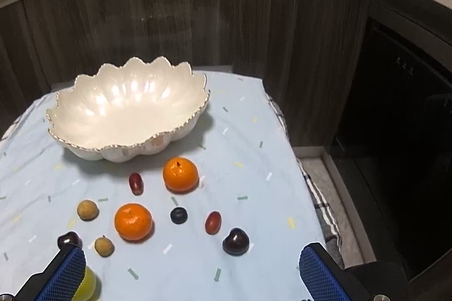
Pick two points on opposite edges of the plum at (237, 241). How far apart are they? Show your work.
True span ≈ 3.0 cm
Endpoints: (229, 254), (245, 232)
Apparent span = √((245 − 229)² + (254 − 232)²) = 27 px
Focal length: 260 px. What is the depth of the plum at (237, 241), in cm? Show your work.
Distance from the camera = focal length × true span ÷ apparent span = 260 × 3.0 ÷ 27 = 28.9 cm
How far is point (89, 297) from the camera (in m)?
0.24
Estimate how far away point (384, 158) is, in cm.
58.7
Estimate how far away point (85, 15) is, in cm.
57.4
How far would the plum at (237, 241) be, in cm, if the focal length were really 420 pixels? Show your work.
Distance from the camera = focal length × true span ÷ apparent span = 420 × 3.0 ÷ 27 = 46.7 cm
